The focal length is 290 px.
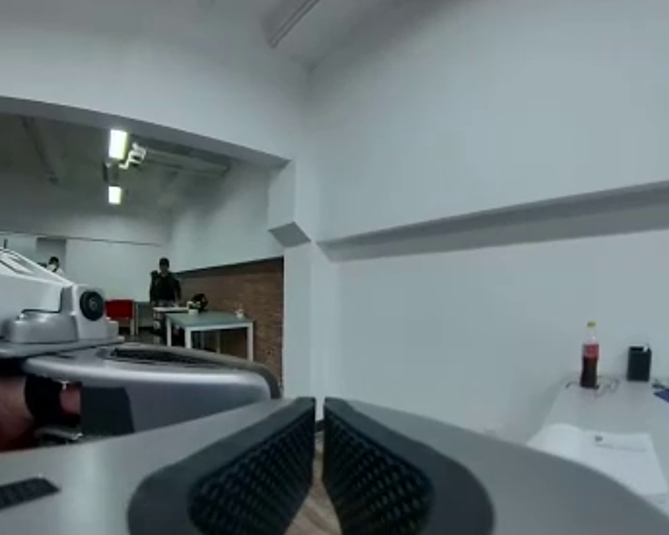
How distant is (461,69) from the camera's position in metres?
1.38

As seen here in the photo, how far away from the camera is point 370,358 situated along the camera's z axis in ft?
6.58

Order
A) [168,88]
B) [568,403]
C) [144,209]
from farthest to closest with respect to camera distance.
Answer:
[144,209]
[168,88]
[568,403]

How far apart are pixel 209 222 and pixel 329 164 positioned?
2.91m

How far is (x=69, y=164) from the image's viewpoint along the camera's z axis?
4.17 meters

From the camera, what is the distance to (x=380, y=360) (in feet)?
6.38

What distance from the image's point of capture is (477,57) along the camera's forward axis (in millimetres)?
1306

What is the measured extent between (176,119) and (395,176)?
1.50 m

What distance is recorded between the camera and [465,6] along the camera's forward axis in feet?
4.32

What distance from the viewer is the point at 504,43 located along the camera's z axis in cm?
118.8

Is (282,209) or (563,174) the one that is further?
(282,209)

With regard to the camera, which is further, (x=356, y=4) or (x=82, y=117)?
(x=356, y=4)

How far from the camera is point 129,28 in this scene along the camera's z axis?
4.563ft

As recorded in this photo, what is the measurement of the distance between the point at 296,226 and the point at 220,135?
87.6 cm

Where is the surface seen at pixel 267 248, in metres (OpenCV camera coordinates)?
(-0.690, -0.199, 2.959)

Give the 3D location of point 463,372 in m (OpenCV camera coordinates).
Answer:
(0.706, 0.573, 1.503)

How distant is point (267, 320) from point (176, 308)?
6.679 ft

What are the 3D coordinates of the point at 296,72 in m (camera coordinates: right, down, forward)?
(-0.324, -1.755, 2.326)

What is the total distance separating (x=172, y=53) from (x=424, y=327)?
2.52 meters

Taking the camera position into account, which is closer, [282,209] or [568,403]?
[568,403]

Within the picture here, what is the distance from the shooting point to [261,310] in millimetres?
3205

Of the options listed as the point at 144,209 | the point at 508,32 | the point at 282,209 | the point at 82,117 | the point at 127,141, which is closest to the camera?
the point at 508,32

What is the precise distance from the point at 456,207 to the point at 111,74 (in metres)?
2.23
